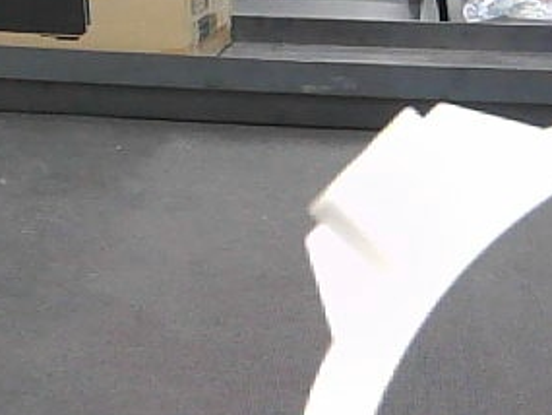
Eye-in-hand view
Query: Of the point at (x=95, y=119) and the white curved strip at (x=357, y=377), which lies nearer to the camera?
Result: the white curved strip at (x=357, y=377)
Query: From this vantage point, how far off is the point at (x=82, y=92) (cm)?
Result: 108.8 cm
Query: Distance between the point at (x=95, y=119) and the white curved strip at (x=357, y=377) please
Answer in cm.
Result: 102.5 cm
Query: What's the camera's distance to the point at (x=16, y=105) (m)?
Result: 1.106 m
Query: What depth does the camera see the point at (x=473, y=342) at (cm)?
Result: 70.2 cm
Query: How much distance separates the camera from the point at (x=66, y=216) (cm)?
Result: 88.8 cm
